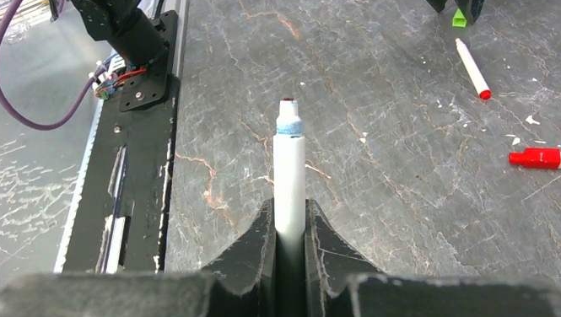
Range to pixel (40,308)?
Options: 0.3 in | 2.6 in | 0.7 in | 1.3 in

1.3 in

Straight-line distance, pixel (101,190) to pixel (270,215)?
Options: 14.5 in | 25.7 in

14.5 in

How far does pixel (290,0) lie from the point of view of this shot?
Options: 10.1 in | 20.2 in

20.2 in

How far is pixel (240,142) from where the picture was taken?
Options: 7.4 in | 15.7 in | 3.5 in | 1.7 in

15.7 in

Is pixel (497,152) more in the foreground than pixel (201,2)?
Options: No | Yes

Yes

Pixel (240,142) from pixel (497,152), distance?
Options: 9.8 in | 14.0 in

9.8 in

